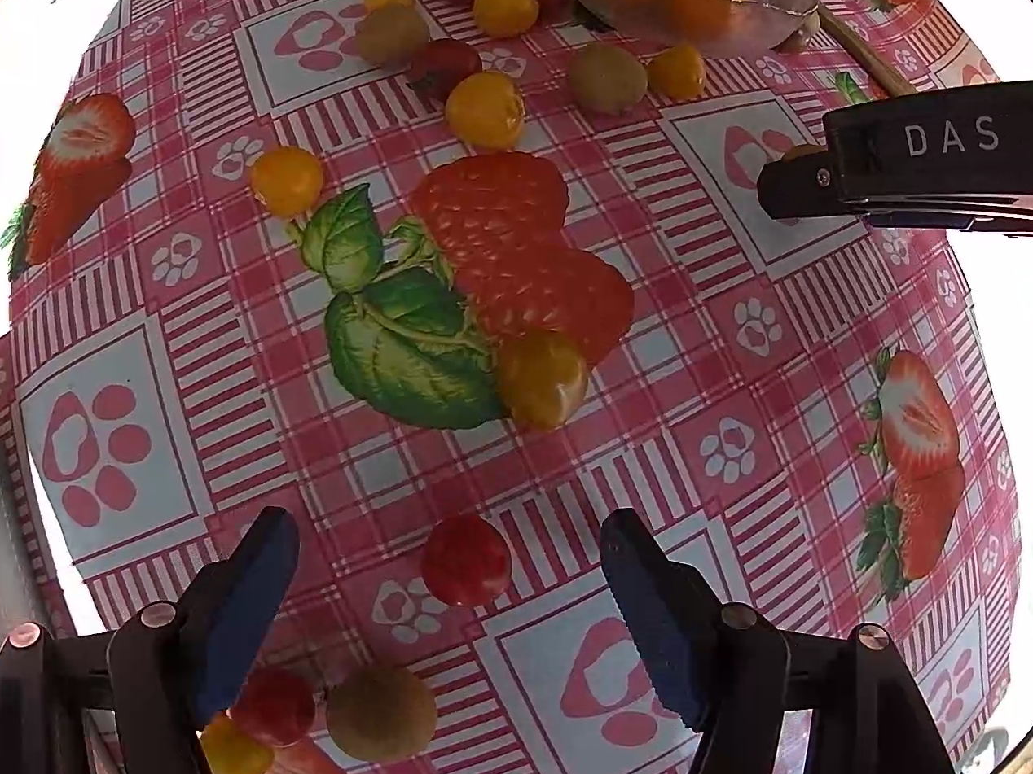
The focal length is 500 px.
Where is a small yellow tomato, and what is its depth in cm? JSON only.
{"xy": [540, 364], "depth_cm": 11.4}
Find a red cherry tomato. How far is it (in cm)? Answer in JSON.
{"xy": [468, 555], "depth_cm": 10.7}
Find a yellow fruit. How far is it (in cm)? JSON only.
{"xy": [485, 107], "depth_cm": 12.8}
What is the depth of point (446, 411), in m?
0.13
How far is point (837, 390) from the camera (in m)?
0.13
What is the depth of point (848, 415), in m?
0.13
